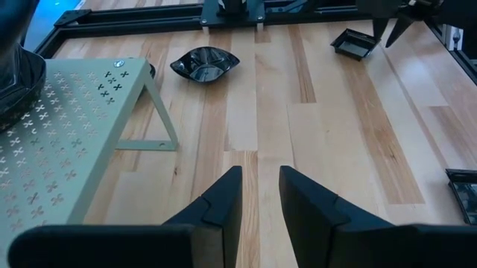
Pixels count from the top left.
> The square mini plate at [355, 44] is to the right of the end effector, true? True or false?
True
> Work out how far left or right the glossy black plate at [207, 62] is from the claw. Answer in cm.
Left by 6.4 cm
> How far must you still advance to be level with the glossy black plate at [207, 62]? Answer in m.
0.311 m
